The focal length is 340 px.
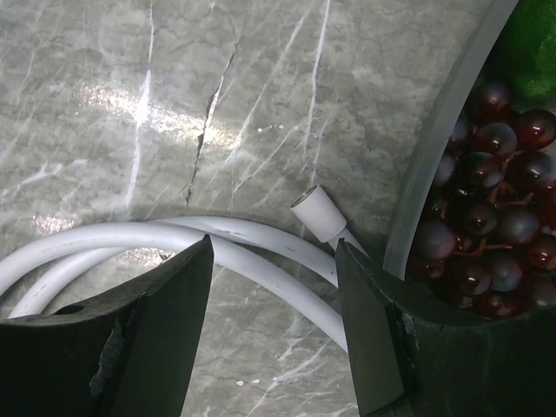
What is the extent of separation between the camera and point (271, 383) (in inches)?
9.11

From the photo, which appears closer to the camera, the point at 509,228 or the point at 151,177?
the point at 509,228

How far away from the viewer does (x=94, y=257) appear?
205 mm

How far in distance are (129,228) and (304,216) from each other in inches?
3.84

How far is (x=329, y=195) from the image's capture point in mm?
213

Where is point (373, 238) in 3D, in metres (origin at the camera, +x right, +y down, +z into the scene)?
(0.056, 0.020, 0.218)

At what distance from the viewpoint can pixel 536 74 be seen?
15.9 cm

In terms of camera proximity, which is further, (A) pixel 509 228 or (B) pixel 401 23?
(B) pixel 401 23

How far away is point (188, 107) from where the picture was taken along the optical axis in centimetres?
20.2

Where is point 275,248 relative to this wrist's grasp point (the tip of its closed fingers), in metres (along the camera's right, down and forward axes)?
(0.000, 0.007, 0.059)

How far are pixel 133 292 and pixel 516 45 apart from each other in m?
0.194

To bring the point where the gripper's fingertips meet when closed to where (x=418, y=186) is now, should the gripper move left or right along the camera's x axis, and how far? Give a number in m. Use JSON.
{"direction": "right", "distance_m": 0.064}

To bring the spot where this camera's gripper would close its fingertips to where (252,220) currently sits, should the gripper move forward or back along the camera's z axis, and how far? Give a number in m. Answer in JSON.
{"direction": "forward", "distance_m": 0.065}

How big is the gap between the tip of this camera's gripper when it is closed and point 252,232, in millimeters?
57

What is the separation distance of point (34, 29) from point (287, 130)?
15.6 centimetres

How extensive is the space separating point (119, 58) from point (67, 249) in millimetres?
114

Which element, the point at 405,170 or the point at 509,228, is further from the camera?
the point at 405,170

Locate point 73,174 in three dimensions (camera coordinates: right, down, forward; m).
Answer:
(-0.129, -0.020, 0.206)

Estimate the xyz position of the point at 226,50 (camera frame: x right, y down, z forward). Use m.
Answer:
(-0.034, -0.091, 0.198)

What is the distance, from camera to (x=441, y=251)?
0.534 feet

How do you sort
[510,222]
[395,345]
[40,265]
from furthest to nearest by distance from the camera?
[40,265]
[510,222]
[395,345]

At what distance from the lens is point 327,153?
0.685 feet

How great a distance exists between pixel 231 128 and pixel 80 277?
136 mm

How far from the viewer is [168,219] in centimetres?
21.1

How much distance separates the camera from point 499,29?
0.141 m

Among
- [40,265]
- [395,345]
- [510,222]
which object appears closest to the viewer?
[395,345]

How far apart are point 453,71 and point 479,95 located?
0.118 ft
